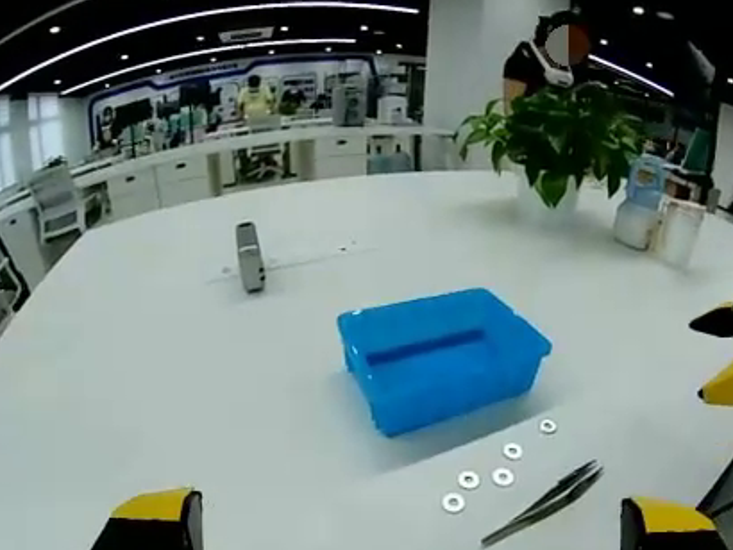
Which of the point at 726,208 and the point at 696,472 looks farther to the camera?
the point at 726,208

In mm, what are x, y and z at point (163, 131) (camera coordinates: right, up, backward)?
(-2720, 1939, -4229)

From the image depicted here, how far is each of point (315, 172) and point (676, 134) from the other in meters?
5.063

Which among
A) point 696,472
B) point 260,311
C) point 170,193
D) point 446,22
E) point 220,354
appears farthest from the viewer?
point 446,22

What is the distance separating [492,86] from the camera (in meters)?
2.633

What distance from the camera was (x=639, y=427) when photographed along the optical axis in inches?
10.29

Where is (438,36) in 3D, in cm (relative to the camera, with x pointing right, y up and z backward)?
(57.3, 219.1, -289.2)

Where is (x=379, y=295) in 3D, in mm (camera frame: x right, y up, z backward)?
(18, -27, -494)

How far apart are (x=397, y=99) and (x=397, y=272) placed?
3137 millimetres

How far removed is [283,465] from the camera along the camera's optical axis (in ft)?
0.871

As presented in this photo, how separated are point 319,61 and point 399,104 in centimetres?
248.3

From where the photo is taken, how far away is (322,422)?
1.005ft

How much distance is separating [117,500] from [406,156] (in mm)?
3838

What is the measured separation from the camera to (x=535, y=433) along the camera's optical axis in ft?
0.910

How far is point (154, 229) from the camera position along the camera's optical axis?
0.821m

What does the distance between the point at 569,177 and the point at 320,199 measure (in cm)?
57.7

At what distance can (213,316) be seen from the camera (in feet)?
1.522

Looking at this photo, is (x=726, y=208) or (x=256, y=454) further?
(x=726, y=208)

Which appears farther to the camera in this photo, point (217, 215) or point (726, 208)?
point (726, 208)

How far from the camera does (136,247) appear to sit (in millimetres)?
721

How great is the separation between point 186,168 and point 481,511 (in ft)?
8.544

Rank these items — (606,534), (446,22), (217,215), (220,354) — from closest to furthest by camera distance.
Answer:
(606,534) → (220,354) → (217,215) → (446,22)

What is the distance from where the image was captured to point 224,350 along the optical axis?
15.69 inches
